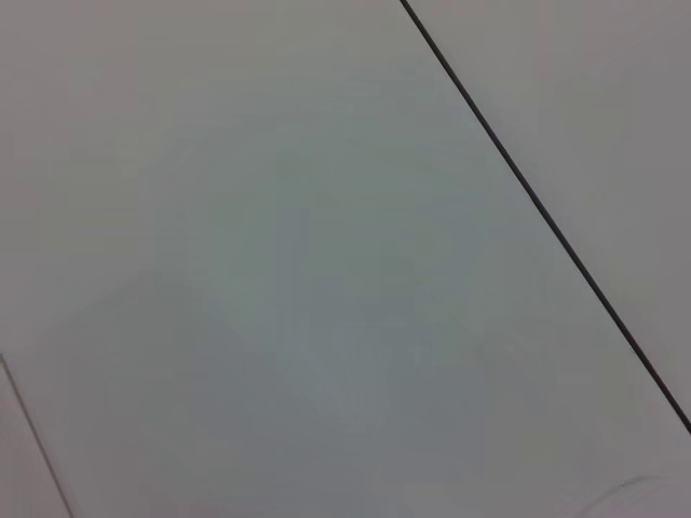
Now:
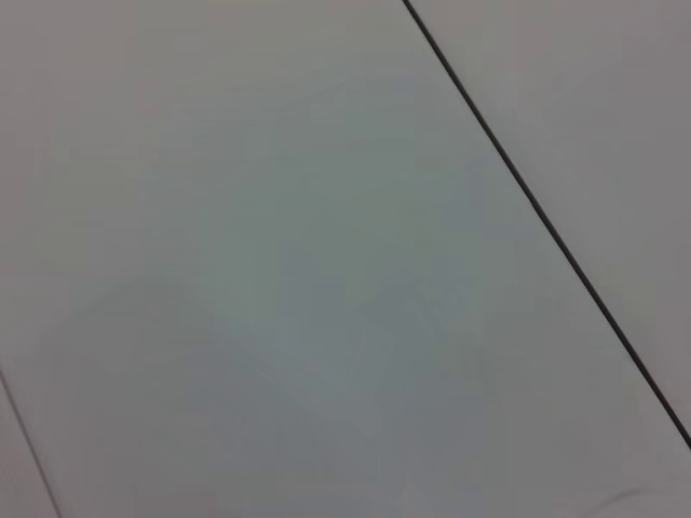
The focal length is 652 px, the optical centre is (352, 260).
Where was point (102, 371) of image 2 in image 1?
[110, 373]
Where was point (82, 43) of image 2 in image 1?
[85, 49]
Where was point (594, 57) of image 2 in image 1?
[591, 56]
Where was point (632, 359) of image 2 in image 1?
[634, 352]
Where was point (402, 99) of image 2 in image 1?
[403, 100]
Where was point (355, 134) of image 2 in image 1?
[357, 135]
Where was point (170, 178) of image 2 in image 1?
[174, 181]
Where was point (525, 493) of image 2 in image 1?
[531, 486]
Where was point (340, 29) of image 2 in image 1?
[341, 32]
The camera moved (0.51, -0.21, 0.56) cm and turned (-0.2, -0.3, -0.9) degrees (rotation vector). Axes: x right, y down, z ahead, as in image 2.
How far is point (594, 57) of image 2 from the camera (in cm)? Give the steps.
In image 1: (591, 56)
Lens distortion: small
Corrected for the turn = (591, 56) rotated by (0.2, 0.3, 0.9) degrees = (598, 57)
Parallax in x = 598 - 594 = 4 px, too small to triangulate
Estimated depth: about 38.0 cm
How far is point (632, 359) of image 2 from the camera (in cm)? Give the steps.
In image 1: (634, 352)
Lens distortion: small
Corrected for the turn = (634, 352) rotated by (0.2, 0.3, 0.9) degrees = (636, 354)
Parallax in y = 354 - 359 = -5 px, too small to triangulate
Estimated depth: about 35.9 cm
